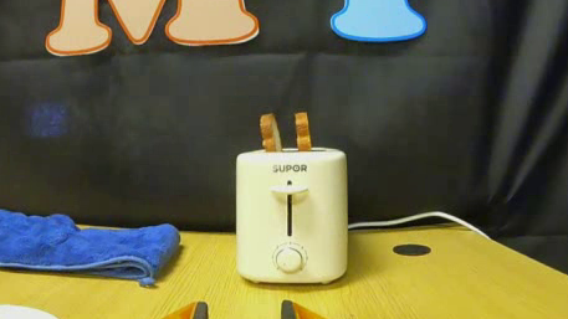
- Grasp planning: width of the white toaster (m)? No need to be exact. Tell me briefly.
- In reality, the white toaster is 0.13 m wide.
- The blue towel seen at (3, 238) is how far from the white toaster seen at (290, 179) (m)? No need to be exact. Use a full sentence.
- The Euclidean distance from the white toaster seen at (290, 179) to the blue towel seen at (3, 238) measures 0.42 m.
